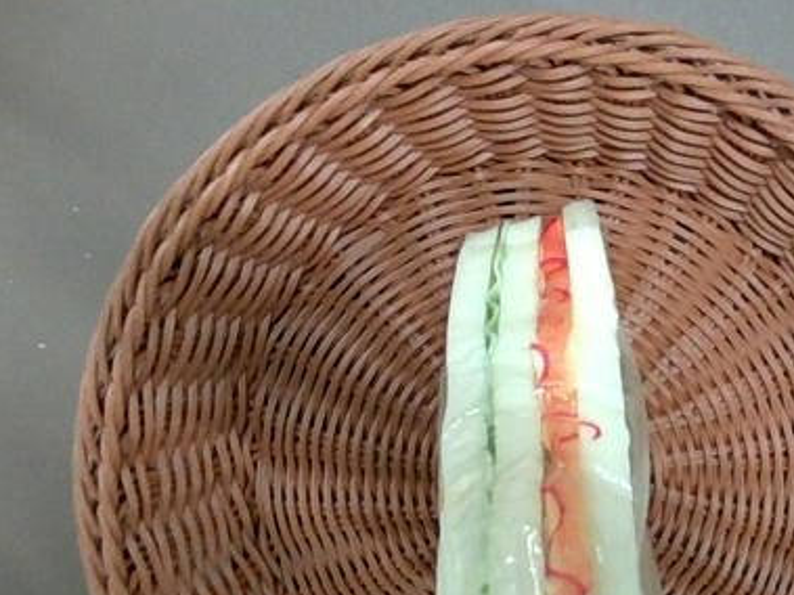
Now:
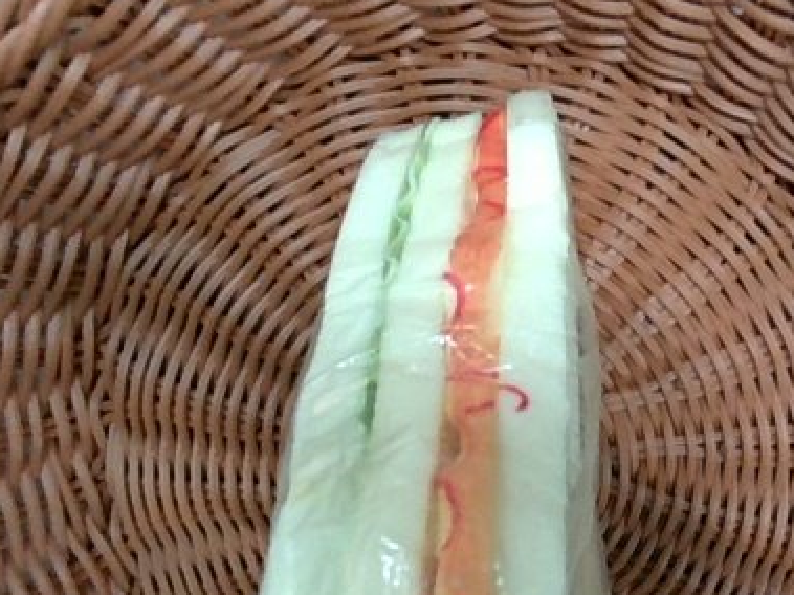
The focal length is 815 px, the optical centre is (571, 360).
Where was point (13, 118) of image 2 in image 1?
[205, 241]
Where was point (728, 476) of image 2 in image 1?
[736, 479]
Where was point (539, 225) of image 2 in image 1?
[597, 307]
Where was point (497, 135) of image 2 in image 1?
[557, 236]
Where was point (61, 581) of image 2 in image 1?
[229, 582]
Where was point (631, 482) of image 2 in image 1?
[664, 487]
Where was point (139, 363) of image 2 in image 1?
[281, 412]
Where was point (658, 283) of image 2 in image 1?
[678, 336]
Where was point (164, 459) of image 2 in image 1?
[302, 486]
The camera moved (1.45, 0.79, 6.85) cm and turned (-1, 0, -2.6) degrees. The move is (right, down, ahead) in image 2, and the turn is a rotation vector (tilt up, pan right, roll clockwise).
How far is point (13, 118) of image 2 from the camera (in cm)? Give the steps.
Match in image 1: (205, 241)
Lens distortion: small
With the camera's turn undone = (205, 241) rotated by (1, 0, 2.6) degrees = (210, 210)
Parallax in x = 210 - 13 = 197 px
Pixels from centre = 210 - 571 = -361 px
Depth = (focal length × move right - pixels from centre × move ahead) / parallax = (815 × 1.45 - (-361) × 6.85) / 197 = (1181.75 - (-2472.85)) / 197 = 3654.6 / 197 = 18.6 cm
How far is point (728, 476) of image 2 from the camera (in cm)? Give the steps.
Match in image 1: (736, 479)
Lens distortion: small
With the camera's turn undone = (736, 479) rotated by (1, 0, 2.6) degrees = (730, 472)
Parallax in y = 472 - 476 = -4 px, too small to triangulate
Depth ≈ 22.5 cm
